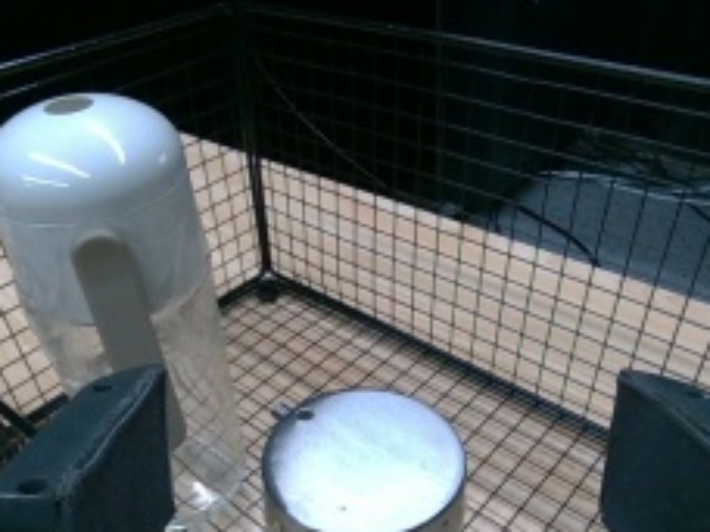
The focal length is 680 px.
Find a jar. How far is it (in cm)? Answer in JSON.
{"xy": [85, 169], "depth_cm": 18.0}
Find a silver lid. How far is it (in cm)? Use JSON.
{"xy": [365, 465], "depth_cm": 16.4}
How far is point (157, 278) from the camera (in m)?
0.199
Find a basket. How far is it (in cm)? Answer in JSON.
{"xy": [415, 269], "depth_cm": 43.5}
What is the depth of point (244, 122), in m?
0.365
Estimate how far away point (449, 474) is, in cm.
16.1
